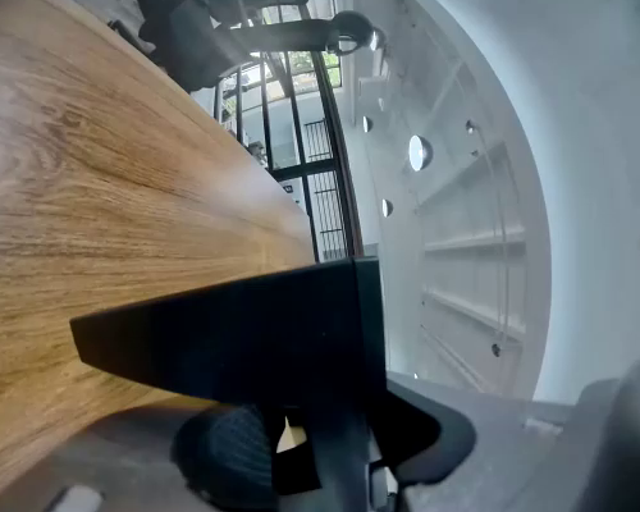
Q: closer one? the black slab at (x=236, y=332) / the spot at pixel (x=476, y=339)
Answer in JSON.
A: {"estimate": "black slab at (x=236, y=332)"}
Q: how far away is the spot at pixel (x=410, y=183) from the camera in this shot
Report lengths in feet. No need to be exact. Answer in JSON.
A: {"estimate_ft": 19}
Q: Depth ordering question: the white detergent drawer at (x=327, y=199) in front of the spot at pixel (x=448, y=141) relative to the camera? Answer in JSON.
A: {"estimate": null}
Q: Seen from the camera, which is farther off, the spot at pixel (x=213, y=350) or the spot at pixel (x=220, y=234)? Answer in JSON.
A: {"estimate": "spot at pixel (x=220, y=234)"}
